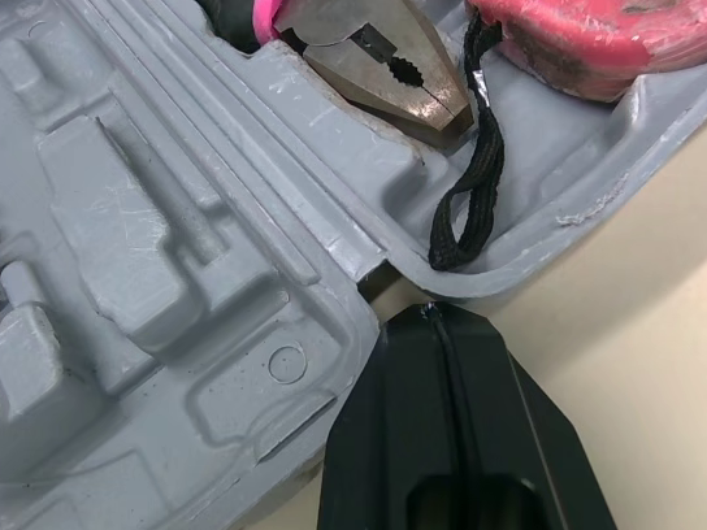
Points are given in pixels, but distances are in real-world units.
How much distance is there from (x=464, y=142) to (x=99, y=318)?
0.088 m

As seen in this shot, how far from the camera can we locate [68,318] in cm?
11.4

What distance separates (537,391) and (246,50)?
0.110 meters

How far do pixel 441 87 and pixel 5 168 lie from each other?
0.118 metres

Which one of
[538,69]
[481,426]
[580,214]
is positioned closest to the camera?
[481,426]

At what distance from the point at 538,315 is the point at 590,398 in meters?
0.018

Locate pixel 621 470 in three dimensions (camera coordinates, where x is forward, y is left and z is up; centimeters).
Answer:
(8.4, -4.7, -3.6)

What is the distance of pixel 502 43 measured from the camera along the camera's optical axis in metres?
0.113

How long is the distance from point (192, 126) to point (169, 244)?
0.096 ft

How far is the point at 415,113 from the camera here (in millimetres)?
108

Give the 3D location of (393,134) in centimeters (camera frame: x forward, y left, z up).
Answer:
(10.5, -0.8, 2.7)

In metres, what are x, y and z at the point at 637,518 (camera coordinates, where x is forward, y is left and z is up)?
(0.081, -0.047, -0.042)

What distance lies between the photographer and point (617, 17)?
95mm

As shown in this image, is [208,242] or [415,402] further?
[208,242]

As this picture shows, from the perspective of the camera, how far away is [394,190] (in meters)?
0.101

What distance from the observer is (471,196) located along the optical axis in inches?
3.95

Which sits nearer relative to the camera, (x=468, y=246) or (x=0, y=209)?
(x=468, y=246)

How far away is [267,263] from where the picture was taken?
0.344ft

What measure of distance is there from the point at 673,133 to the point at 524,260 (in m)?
0.036

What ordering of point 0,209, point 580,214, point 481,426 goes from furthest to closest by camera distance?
point 0,209
point 580,214
point 481,426

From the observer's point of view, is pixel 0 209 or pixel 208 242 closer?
pixel 208 242

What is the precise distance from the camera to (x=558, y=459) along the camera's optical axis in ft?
0.199

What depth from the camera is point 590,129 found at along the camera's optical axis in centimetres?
10.5
